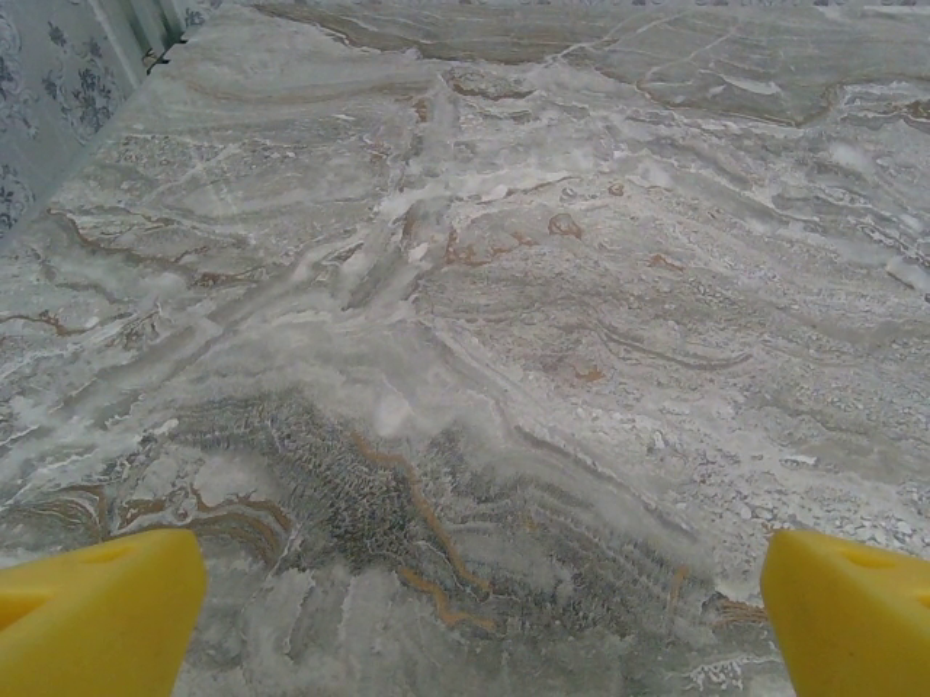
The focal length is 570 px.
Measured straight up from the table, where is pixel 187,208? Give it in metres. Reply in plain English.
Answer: It's 0.000 m up.
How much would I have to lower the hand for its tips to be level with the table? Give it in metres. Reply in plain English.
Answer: The tips are 0.059 m up.
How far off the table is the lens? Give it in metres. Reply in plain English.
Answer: The camera is at 0.153 m.
